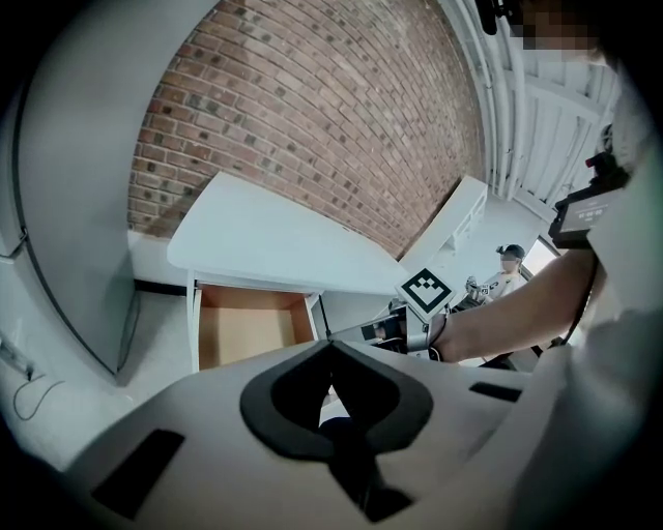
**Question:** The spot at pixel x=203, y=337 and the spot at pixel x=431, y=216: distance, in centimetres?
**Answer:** 202.6 cm

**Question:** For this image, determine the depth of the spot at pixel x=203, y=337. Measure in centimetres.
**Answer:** 29.9 cm

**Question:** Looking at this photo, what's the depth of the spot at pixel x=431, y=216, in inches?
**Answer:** 60.2 in

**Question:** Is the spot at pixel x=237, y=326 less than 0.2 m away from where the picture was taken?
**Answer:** Nope

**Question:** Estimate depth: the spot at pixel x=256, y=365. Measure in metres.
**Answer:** 0.066 m

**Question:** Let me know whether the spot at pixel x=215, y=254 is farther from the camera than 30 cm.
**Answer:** Nope

